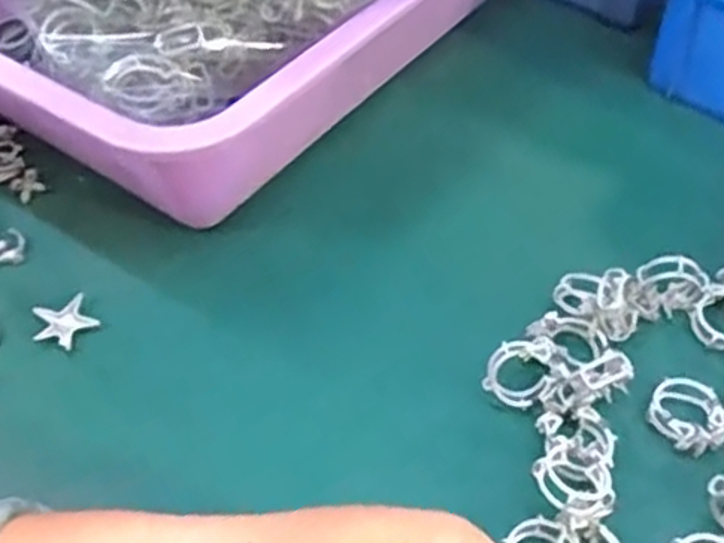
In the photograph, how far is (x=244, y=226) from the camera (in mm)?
407

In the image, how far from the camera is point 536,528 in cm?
30.3

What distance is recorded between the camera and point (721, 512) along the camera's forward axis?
309mm

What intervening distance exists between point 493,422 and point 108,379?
15.1 cm

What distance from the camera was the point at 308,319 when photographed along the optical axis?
376 mm

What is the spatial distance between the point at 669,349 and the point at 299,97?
0.181 meters

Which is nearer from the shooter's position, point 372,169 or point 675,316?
point 675,316

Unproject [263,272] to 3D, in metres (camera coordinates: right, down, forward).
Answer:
(-0.042, 0.000, 0.387)

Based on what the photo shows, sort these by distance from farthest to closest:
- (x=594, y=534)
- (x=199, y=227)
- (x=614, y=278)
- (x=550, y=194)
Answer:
(x=550, y=194) → (x=199, y=227) → (x=614, y=278) → (x=594, y=534)

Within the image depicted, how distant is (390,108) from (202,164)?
0.497 ft

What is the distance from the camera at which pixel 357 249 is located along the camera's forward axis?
15.81 inches

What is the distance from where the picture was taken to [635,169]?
1.450ft

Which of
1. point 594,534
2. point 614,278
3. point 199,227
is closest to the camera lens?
point 594,534

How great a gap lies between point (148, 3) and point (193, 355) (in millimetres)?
143

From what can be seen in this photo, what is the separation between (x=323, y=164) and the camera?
1.425 feet

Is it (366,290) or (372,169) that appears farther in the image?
(372,169)

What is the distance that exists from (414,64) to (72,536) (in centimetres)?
32.0

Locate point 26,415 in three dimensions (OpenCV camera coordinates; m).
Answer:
(-0.126, 0.054, 0.342)

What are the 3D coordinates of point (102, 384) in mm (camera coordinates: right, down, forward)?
(-100, 44, 351)

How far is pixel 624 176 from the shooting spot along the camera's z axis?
1.439 ft

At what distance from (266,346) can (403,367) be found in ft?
0.187

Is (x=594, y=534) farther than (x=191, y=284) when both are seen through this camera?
No

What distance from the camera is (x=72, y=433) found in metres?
0.341
